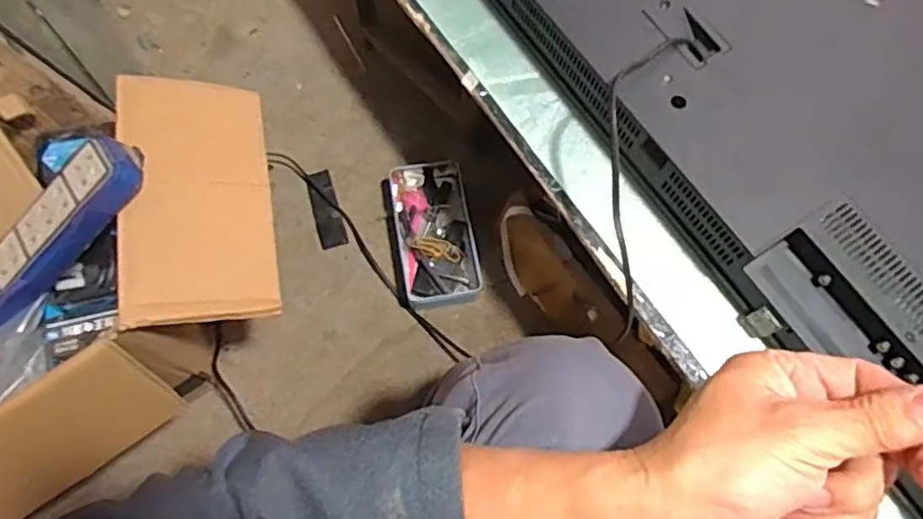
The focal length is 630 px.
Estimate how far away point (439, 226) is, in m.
0.836
